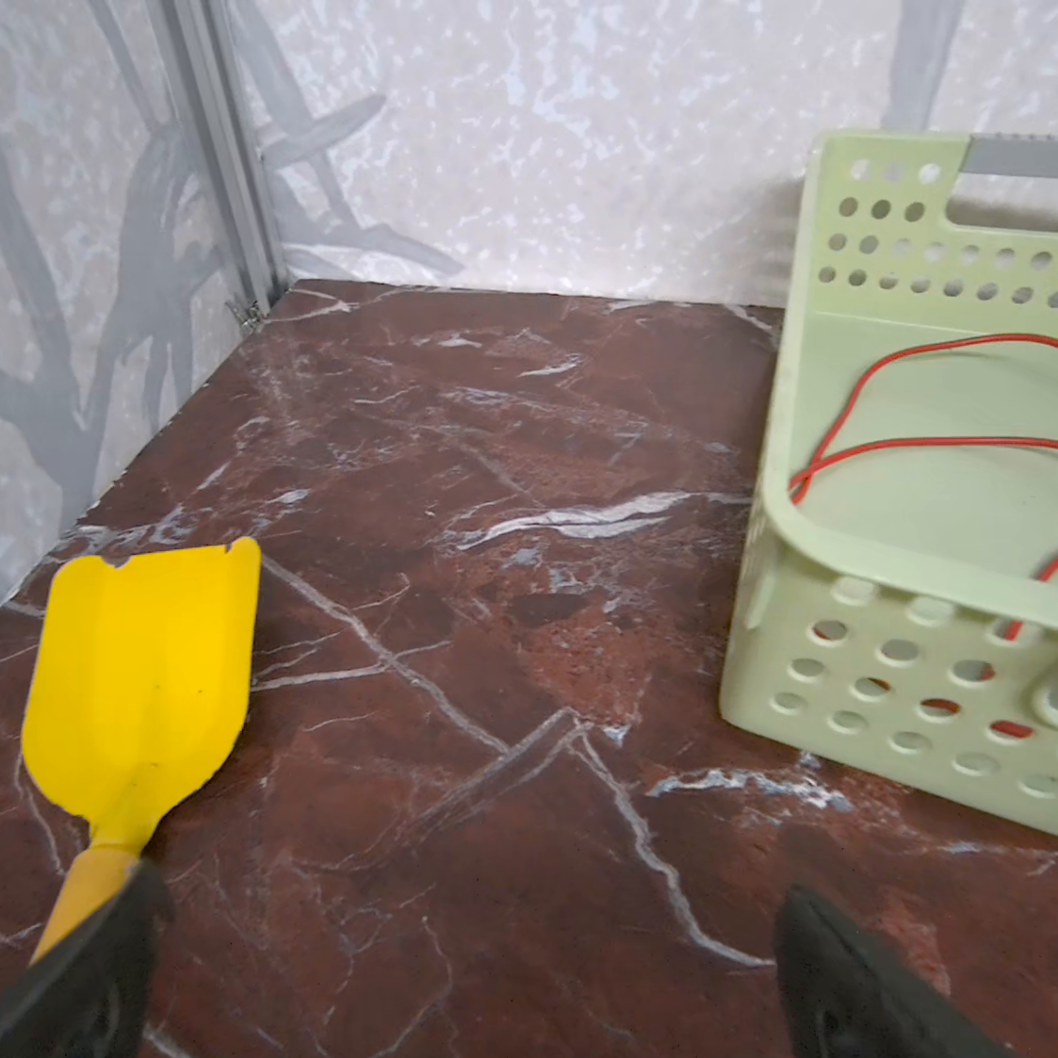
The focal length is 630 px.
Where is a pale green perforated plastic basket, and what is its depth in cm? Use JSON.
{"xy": [873, 547], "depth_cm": 12.6}
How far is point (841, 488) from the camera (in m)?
0.256
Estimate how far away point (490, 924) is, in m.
0.164
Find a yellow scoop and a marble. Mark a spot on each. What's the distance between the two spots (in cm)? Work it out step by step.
Yellow scoop: at (138, 692), depth ≈ 20.3 cm
Marble: at (483, 861), depth ≈ 17.4 cm
Offset across the image ≈ 11.6 cm
Depth offset = 20.3 - 17.4 = 2.9 cm
Total distance = sqrt(offset across the image^2 + depth offset^2) = sqrt(11.6^2 + 2.9^2) = 12.0 cm
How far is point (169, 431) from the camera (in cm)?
32.0
